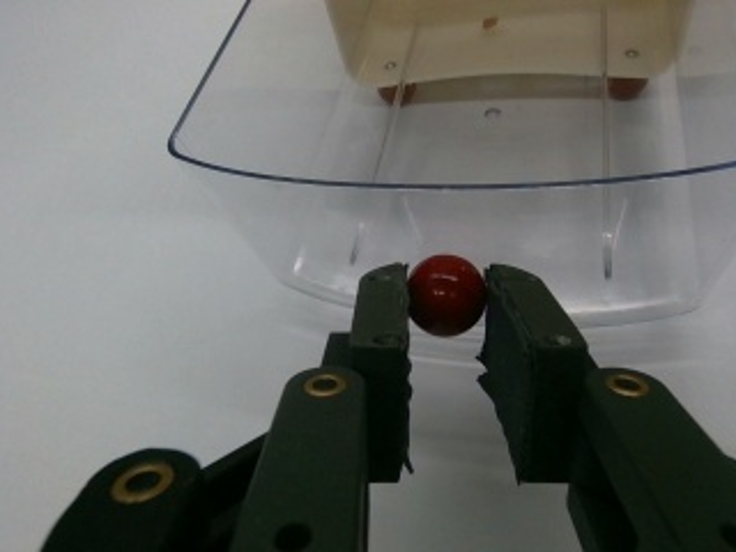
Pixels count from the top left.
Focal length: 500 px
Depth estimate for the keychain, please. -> I can't see the keychain here.
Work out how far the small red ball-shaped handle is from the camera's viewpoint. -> 94 mm.
